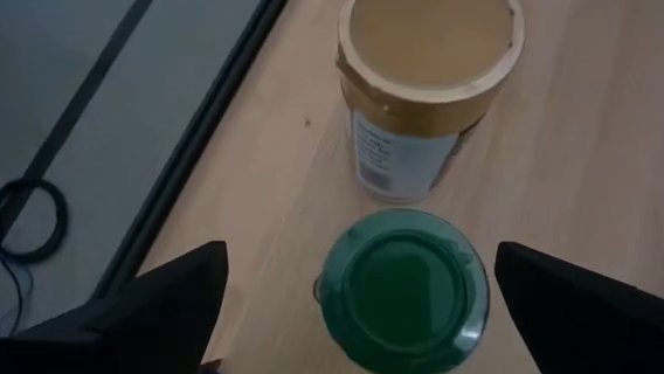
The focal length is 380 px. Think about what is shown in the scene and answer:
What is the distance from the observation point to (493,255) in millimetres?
206

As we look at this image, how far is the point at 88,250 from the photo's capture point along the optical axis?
1.21 metres

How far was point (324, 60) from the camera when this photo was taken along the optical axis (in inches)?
17.02

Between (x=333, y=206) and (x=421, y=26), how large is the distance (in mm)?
122

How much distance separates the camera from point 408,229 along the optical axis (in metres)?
0.11

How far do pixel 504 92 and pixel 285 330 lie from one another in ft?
0.64

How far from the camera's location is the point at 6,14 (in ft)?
5.15

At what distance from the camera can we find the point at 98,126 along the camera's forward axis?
1.36 meters

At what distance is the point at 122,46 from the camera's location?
1468 millimetres

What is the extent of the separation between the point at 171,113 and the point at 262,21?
102.7 cm

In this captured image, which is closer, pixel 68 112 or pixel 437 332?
pixel 437 332

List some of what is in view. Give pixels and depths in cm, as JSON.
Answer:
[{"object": "green-lidded jar", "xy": [405, 288], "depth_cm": 10.3}]

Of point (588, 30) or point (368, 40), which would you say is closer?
point (368, 40)

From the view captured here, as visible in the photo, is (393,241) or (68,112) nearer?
(393,241)

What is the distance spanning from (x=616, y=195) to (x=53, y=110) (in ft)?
5.61

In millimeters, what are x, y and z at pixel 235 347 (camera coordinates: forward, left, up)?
(201, 52, -87)

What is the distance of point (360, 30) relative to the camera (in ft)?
0.40

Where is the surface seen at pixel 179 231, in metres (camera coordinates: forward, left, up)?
(0.377, 0.153, -0.045)
